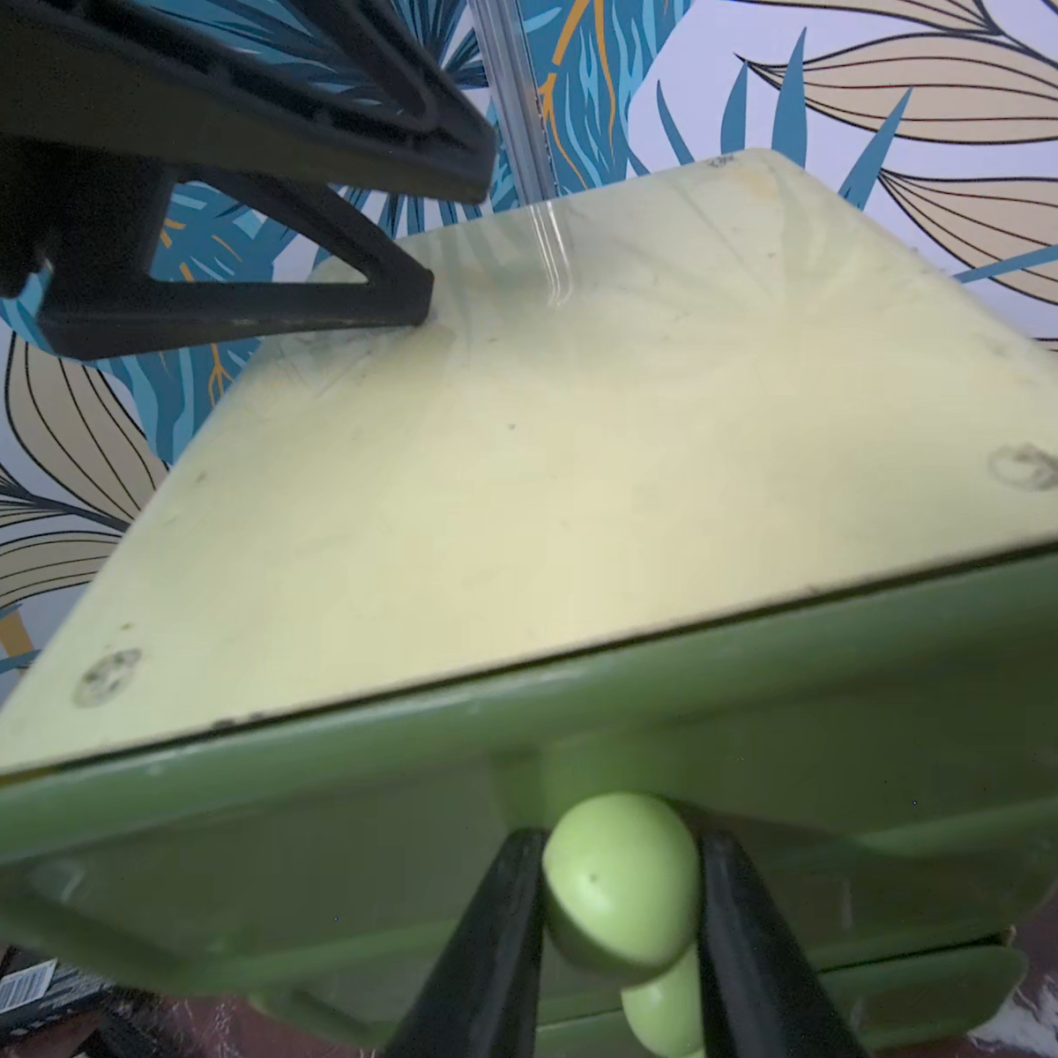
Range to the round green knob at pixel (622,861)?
The depth is 81 mm.
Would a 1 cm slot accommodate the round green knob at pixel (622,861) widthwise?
no
